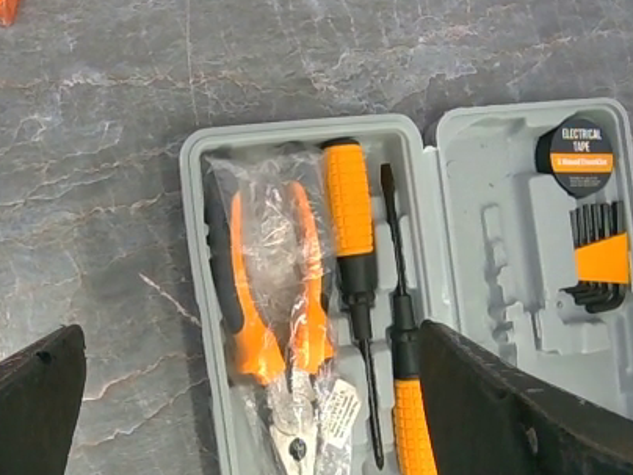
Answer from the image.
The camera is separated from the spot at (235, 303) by 11 inches.
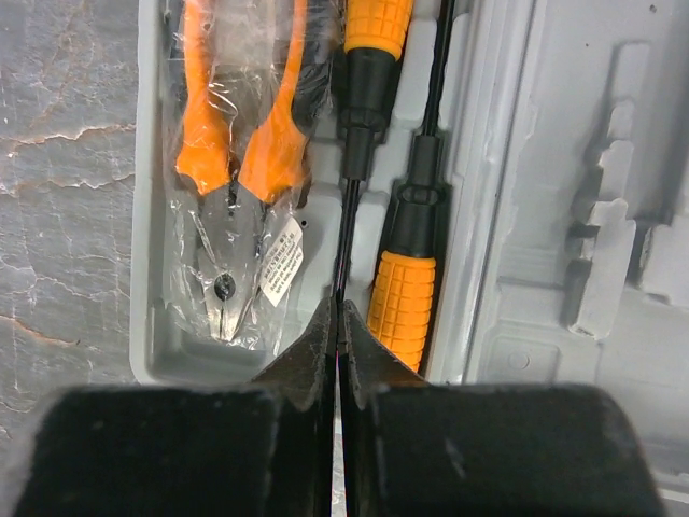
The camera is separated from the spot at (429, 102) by 6 inches.
